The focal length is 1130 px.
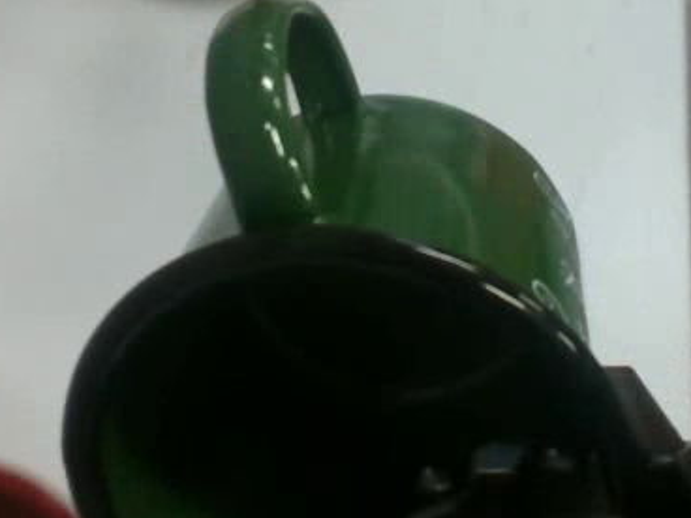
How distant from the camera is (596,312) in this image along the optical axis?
45.5cm

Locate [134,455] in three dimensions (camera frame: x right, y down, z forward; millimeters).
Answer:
(-34, 31, 185)

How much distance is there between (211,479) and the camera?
7.84 inches

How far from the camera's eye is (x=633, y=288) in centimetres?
45.7

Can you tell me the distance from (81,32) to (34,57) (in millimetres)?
22

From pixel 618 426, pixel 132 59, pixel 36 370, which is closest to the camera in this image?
pixel 618 426

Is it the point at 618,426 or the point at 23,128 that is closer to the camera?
the point at 618,426

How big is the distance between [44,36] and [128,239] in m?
0.103

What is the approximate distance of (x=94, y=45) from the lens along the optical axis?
49.3cm

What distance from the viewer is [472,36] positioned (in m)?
0.496

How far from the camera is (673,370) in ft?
1.464

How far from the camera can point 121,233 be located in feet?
1.521

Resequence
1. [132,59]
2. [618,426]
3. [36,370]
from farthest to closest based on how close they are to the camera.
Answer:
[132,59] → [36,370] → [618,426]

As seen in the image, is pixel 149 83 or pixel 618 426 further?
pixel 149 83

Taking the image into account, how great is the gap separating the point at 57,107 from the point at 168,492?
0.323 m

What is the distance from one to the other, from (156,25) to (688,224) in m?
0.243

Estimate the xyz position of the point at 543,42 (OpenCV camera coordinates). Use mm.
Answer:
(87, -96, 495)

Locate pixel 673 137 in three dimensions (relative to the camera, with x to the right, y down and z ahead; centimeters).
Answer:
(14.0, -5.2, 48.0)

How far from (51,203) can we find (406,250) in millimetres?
348

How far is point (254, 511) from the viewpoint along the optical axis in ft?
0.663

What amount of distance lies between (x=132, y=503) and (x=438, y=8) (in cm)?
35.9

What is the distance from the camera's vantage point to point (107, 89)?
1.597 ft
